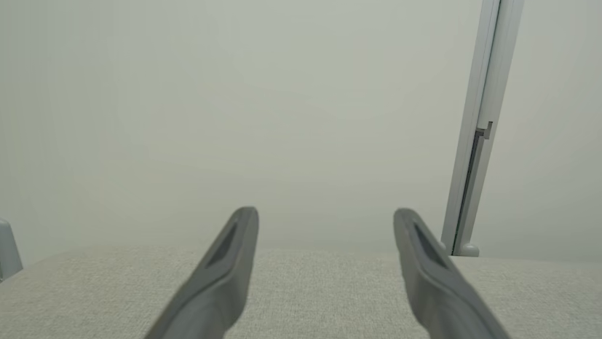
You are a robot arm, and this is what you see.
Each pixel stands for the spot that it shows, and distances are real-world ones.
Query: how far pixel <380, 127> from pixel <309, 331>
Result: 47.1 centimetres
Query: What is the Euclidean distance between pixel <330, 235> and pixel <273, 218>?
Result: 13.1 centimetres
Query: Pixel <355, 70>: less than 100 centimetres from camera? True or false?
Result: True
